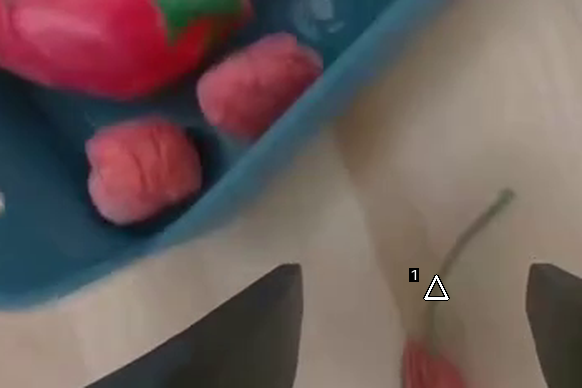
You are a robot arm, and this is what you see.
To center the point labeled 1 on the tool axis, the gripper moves 0.5 centimeters right and 1.4 centimeters down.
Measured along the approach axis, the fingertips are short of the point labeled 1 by 2.1 centimeters.
